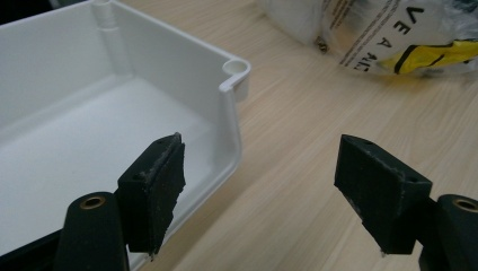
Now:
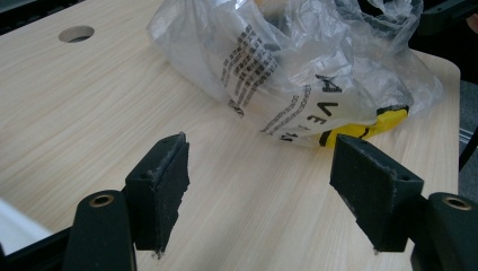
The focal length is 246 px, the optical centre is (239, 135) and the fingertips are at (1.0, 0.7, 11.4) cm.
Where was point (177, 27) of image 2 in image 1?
out of view
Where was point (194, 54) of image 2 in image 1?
[292, 1]
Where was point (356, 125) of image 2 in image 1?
[431, 50]
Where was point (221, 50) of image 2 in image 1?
out of view
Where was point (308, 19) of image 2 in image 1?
out of view
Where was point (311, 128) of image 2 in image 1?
[394, 42]
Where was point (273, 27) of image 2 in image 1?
out of view
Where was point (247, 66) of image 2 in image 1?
out of view
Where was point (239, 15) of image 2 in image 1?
out of view
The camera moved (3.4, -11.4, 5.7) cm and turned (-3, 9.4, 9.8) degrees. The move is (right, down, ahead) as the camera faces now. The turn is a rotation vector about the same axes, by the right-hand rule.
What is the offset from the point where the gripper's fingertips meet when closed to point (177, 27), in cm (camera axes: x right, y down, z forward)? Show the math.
Match in image 1: out of view, so can't triangulate
Depth ≈ 27.2 cm
Right of the camera = (x − centre x) × depth / focal length = (177 − 239) × 27.2 / 246 = -6.9 cm
Down from the camera = (y − centre y) × depth / focal length = (27 − 135) × 27.2 / 246 = -11.9 cm
From the fingertips = (right, down, depth) − fingertips = (-6.9, -11.9, 27.2) − (1.0, 0.7, 11.4) = (-7.9, -12.6, 15.8) cm
Between the fingers? no
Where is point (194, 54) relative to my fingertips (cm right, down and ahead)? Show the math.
Match in image 1: (292, 1)
Lens distortion: small
Without the rotation = (292, 1) rotated by (3, -9.4, -9.8) degrees = (227, -18)
Disparity in y = -18 − 54 = -72 px
Pixels from centre = -18 − 135 = -153 px
Depth = (focal length × move down − pixels from centre × move ahead) / disparity = (246 × (-11.4) − (-153) × 5.7) / (-72) = (-2804.4 − (-872.1)) / (-72) = -1932.3 / (-72) = 26.8 cm
Right of the camera = (x − centre x) × depth / focal length = (194 − 239) × 26.8 / 246 = -4.9 cm
Down from the camera = (y − centre y) × depth / focal length = (54 − 135) × 26.8 / 246 = -8.8 cm
From the fingertips = (right, down, depth) − fingertips = (-4.9, -8.8, 26.8) − (1.0, 0.7, 11.4) = (-5.9, -9.5, 15.4) cm
Between the fingers? no
